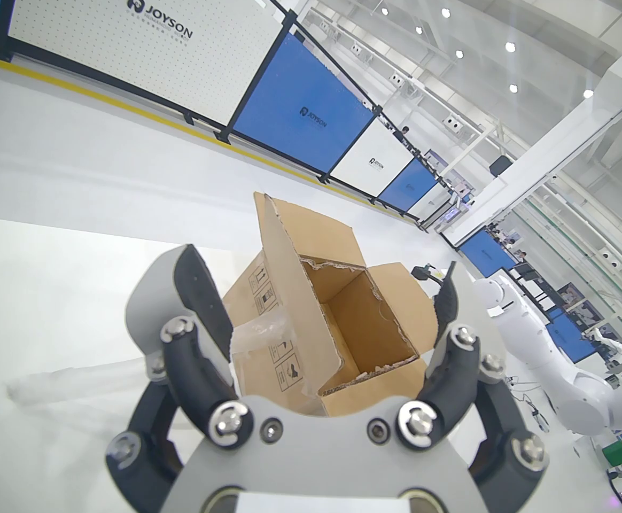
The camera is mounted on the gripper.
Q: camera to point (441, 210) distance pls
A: Close to 494.5 centimetres.
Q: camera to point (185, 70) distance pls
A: Close to 183.6 centimetres.
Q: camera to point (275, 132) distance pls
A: Close to 249.9 centimetres.
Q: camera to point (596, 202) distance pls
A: Close to 429.1 centimetres.
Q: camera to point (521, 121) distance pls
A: Close to 493.1 centimetres.
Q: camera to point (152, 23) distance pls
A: Close to 156.0 centimetres.
